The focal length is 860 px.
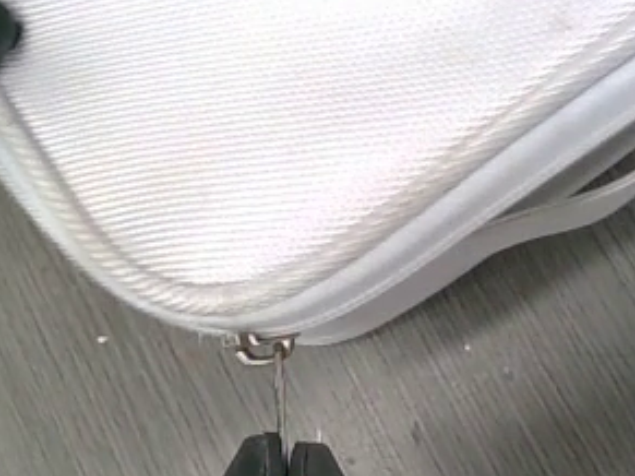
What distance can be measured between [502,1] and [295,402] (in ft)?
0.446

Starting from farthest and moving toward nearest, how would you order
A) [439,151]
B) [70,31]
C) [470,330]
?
[470,330], [70,31], [439,151]

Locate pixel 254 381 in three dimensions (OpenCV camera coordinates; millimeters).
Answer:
(-19, 42, 249)

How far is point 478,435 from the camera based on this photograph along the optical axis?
9.04 inches

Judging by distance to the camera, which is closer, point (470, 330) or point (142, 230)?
point (142, 230)

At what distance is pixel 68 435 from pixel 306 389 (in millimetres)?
79

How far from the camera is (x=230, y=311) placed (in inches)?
5.84

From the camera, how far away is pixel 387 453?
0.772ft

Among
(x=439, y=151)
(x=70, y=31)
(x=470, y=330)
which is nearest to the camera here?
(x=439, y=151)

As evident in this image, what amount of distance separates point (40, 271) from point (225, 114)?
0.142m

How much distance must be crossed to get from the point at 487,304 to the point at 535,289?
13 millimetres

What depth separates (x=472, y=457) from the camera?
9.02 inches

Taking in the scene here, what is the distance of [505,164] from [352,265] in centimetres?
2.9

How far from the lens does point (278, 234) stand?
148mm

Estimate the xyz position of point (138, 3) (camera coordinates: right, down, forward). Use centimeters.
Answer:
(-3.4, -4.4, 16.8)

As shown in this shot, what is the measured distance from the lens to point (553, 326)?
230 mm

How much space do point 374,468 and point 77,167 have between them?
0.401ft

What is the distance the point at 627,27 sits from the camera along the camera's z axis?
0.138 metres

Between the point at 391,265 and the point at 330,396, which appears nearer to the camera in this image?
the point at 391,265

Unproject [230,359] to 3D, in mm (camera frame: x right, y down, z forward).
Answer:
(-26, 36, 253)

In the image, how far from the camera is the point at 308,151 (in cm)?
15.0

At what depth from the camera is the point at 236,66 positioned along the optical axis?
15.9 cm
